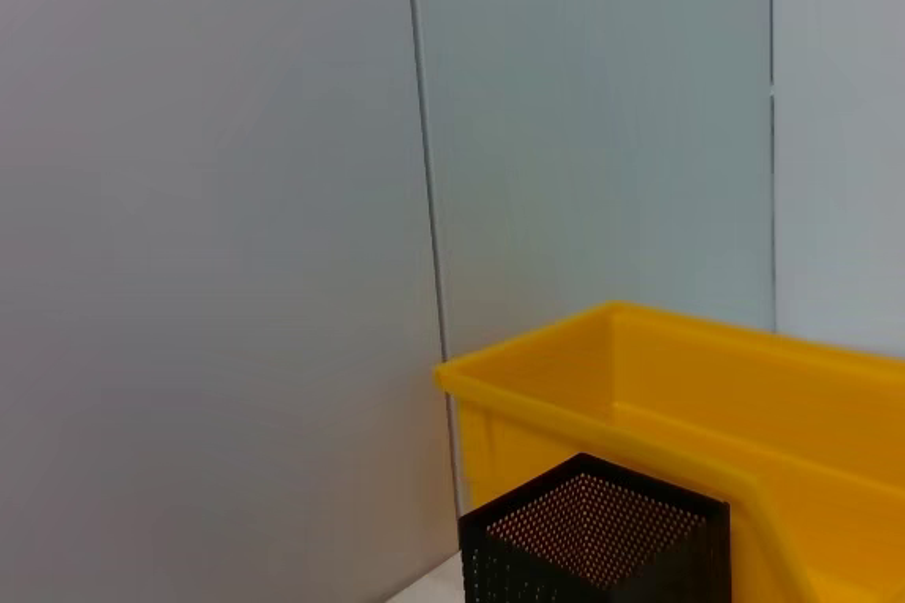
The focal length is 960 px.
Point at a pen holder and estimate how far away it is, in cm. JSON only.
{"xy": [596, 534], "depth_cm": 40.1}
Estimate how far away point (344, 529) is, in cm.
47.5
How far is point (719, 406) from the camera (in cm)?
51.7
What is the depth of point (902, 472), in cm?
45.2
